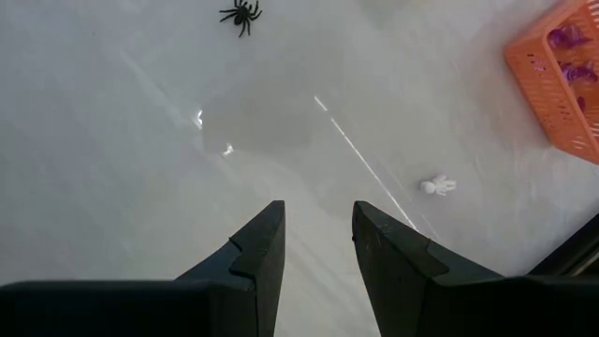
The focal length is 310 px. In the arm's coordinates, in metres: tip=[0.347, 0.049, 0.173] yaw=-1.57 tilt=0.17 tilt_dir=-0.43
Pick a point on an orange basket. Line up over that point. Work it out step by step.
Orange basket: pixel (571, 125)
Going straight down, the gripper lands at: (296, 150)
Gap right in the picture ≈ 0.253 m
Gap up in the picture ≈ 0.025 m
Picture right, in the arm's axes = (cos(yaw), sin(yaw)) = (cos(-1.57), sin(-1.57)) = (0.001, -1.000)
Picture up, in the arm's axes = (-sin(yaw), cos(yaw)) = (1.000, 0.001)
Move = gap right × picture right + gap up × picture up = 0.253 × (0.001, -1.000) + 0.025 × (1.000, 0.001) = (0.025, -0.253) m
New position = tip + move = (0.347, 0.049) + (0.025, -0.253) = (0.372, -0.204) m
Length of the move = √(0.025² + (-0.253)²) = 0.254 m
Lined up before moving (within 0.02 m)? 0.254 ≥ 0.02, so no
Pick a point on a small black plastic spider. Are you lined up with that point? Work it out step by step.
Small black plastic spider: pixel (244, 15)
Going straight down, the gripper lands at: (296, 150)
Gap right in the picture ≈ -0.044 m
Gap up in the picture ≈ 0.114 m
Picture right, in the arm's axes = (cos(yaw), sin(yaw)) = (cos(-1.57), sin(-1.57)) = (0.001, -1.000)
Picture up, in the arm's axes = (-sin(yaw), cos(yaw)) = (1.000, 0.001)
Move = gap right × picture right + gap up × picture up = -0.044 × (0.001, -1.000) + 0.114 × (1.000, 0.001) = (0.114, 0.044) m
New position = tip + move = (0.347, 0.049) + (0.114, 0.044) = (0.461, 0.093) m
Length of the move = √(0.114² + 0.044²) = 0.122 m
Lined up (within 0.02 m)? 0.122 ≥ 0.02, so no
